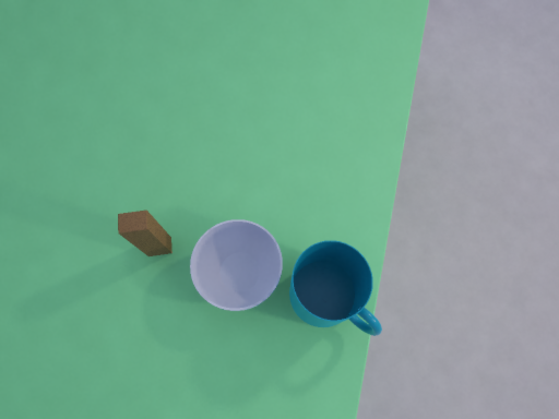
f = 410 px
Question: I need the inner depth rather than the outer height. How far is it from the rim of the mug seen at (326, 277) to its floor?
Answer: Approx. 9.3 cm

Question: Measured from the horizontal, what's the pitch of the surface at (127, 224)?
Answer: Approx. 0 degrees

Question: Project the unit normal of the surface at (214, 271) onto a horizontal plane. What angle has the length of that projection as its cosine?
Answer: Approx. 49 degrees

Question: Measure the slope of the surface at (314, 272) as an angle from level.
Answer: Approx. 0 degrees

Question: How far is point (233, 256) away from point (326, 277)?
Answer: Approx. 11.9 cm

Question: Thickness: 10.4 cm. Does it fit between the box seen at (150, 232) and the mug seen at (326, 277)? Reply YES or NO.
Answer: YES

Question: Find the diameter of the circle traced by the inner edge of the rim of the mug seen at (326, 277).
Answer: Approx. 7.8 cm

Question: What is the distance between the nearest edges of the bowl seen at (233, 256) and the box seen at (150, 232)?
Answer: Approx. 3.8 cm

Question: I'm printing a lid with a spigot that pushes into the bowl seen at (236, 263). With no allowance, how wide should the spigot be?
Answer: Approx. 9.9 cm

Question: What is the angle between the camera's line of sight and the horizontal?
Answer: Approx. 70 degrees

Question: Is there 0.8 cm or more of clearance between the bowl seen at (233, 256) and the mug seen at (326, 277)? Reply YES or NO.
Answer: YES

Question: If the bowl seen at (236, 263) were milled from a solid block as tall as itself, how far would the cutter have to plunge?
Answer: Approx. 4.8 cm

